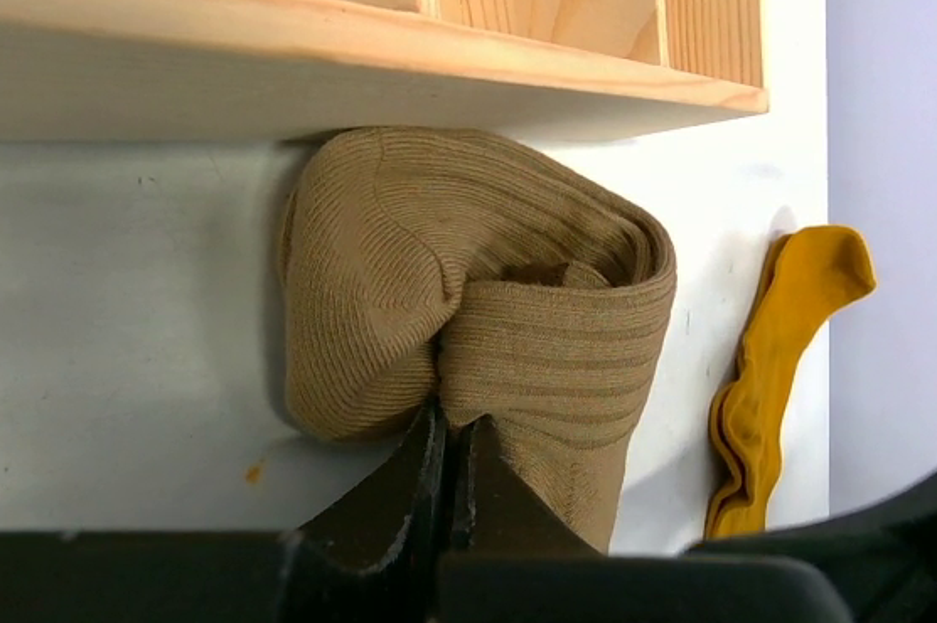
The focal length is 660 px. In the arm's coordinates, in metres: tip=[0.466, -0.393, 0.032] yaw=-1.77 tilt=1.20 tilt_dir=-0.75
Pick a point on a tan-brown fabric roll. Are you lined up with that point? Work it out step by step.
Tan-brown fabric roll: at (452, 265)
Spot straight below the gripper: (460, 424)
Error right in the image: about -0.011 m
Error up in the image: about 0.034 m
Image right, in the arm's axes = (cos(yaw), sin(yaw)) = (cos(-1.77), sin(-1.77)) = (-0.198, -0.980)
Image up, in the arm's axes = (-sin(yaw), cos(yaw)) = (0.980, -0.198)
Move = error right * image right + error up * image up = -0.011 * (-0.198, -0.980) + 0.034 * (0.980, -0.198) = (0.035, 0.004) m
New position = tip + move = (0.466, -0.393) + (0.035, 0.004) = (0.501, -0.389) m
Distance to move = sqrt(0.035^2 + 0.004^2) = 0.035 m
Lined up (within 0.02 m)? 0.035 >= 0.02, so no
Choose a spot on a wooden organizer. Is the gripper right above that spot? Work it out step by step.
Wooden organizer: at (86, 37)
Spot straight below the gripper: (460, 424)
Error right in the image: about -0.093 m
Error up in the image: about 0.040 m
Image right, in the arm's axes = (cos(yaw), sin(yaw)) = (cos(-1.77), sin(-1.77)) = (-0.198, -0.980)
Image up, in the arm's axes = (-sin(yaw), cos(yaw)) = (0.980, -0.198)
Move = error right * image right + error up * image up = -0.093 * (-0.198, -0.980) + 0.040 * (0.980, -0.198) = (0.058, 0.083) m
New position = tip + move = (0.466, -0.393) + (0.058, 0.083) = (0.524, -0.310) m
Distance to move = sqrt(0.058^2 + 0.083^2) = 0.101 m
Lined up (within 0.02 m)? 0.101 >= 0.02, so no
